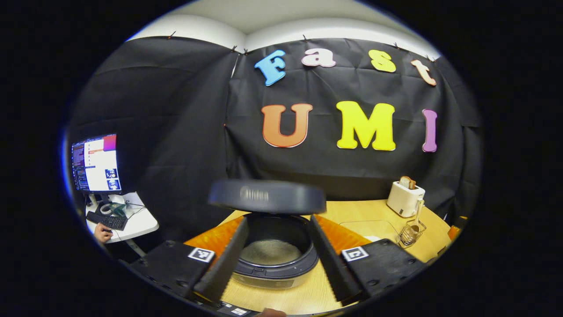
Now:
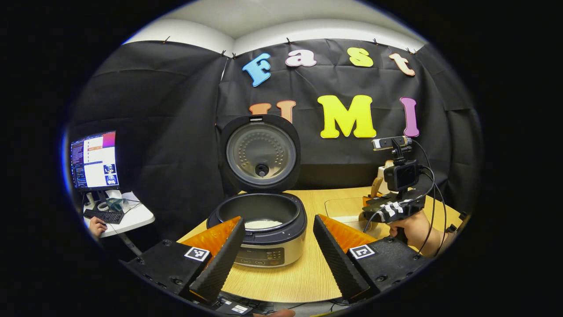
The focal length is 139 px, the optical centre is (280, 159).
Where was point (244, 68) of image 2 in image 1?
[257, 65]
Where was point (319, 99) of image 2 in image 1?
[338, 105]
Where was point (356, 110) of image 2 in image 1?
[377, 120]
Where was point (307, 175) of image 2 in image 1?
[321, 187]
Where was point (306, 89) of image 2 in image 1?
[324, 92]
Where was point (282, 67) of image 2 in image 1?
[298, 66]
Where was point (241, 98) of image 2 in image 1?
[253, 98]
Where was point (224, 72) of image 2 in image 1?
[235, 69]
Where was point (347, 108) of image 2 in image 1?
[368, 117]
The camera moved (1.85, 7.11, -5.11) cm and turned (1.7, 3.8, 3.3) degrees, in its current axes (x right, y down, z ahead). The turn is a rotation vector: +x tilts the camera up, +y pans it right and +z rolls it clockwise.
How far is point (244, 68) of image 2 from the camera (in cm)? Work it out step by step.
Match in image 1: (257, 65)
Lens distortion: too large to triangulate
Depth by eye ≈ 84.3 cm
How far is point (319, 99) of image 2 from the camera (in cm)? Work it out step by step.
Match in image 1: (338, 105)
Lens distortion: too large to triangulate
Depth by eye ≈ 71.1 cm
